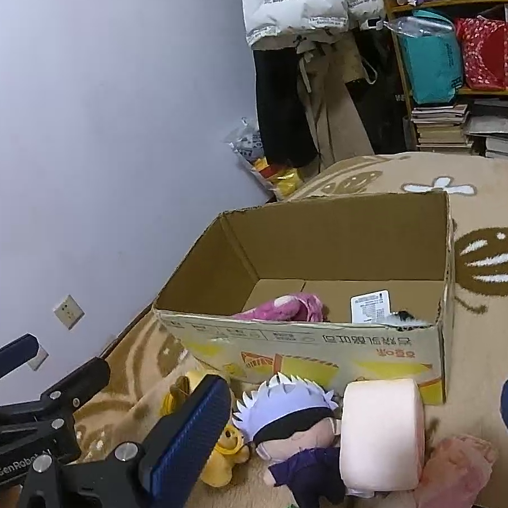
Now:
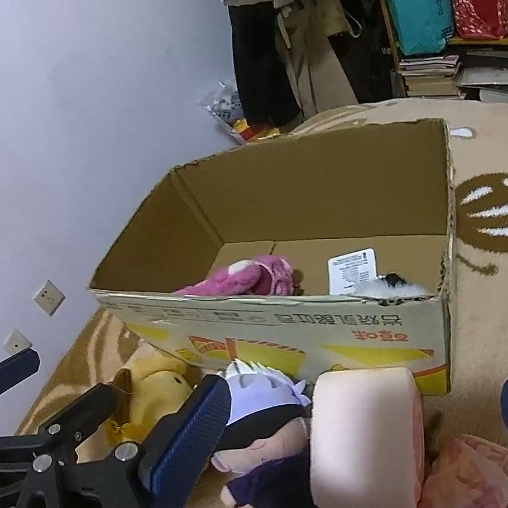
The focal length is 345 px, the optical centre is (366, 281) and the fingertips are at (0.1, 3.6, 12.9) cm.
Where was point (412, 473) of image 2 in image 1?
[415, 457]
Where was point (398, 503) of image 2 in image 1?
[405, 479]
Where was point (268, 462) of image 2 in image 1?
[304, 450]
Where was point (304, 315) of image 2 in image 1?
[344, 337]
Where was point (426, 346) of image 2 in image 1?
[427, 362]
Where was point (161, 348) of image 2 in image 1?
[207, 362]
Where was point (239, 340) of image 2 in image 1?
[286, 356]
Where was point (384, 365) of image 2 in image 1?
[397, 377]
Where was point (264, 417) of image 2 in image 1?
[300, 416]
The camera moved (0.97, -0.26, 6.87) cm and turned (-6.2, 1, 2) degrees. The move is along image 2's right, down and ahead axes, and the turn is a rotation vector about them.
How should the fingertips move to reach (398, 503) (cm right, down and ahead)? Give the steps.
In image 1: (405, 479)
Lens distortion: too large to triangulate
Depth ≈ 13.9 cm
Right of the camera ≈ 1.6 cm
Down from the camera ≈ 10.5 cm
Offset = (right, down, depth) - fingertips = (1.6, 10.5, 13.9) - (0.1, 3.6, 12.9) = (1.5, 6.9, 1.0) cm
Is that point where the fingertips would close? no
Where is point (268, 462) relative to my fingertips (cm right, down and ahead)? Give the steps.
In image 1: (304, 450)
Lens distortion: noticeable, but triangulation still works here
Without the rotation = (304, 450) rotated by (6.2, -1, -2) degrees = (306, 408)
Parallax in y = 408 - 462 = -54 px
Pixels from centre = 408 - 281 = 127 px
Depth = (focal length × move down - pixels from centre × move ahead) / parallax = (345 × (-0.26) - 127 × 6.87) / (-54) = (-89.7 - 872.49) / (-54) = -962.19 / (-54) = 17.8 cm
Right of the camera ≈ -5.8 cm
Down from the camera ≈ 10.7 cm
Offset = (right, down, depth) - fingertips = (-5.8, 10.7, 17.8) - (0.1, 3.6, 12.9) = (-5.9, 7.1, 4.9) cm
Is that point where the fingertips would close? no
